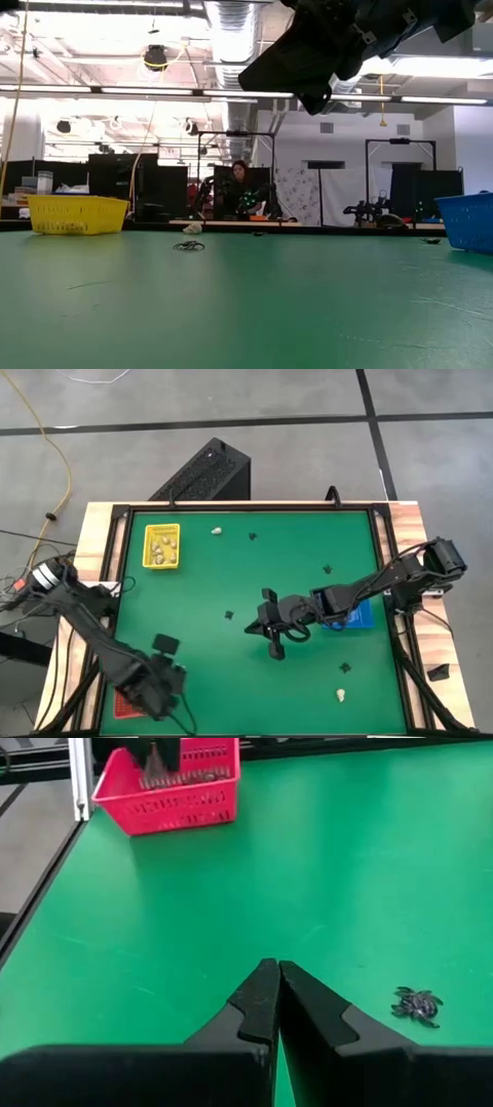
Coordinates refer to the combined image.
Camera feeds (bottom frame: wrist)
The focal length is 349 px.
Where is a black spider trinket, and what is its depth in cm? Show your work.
Pixel: (418, 1004)
Endpoints: (414, 1020), (421, 990)
Apparent size = sqrt((421 - 414)^2 + (1020 - 990)^2) = 31 px
Physical size ≈ 2.1 cm
Depth = focal length * physical size / apparent size = 349 * 2.1 / 31 = 23.6 cm
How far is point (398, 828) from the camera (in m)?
0.350
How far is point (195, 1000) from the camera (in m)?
0.259
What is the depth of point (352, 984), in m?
0.249
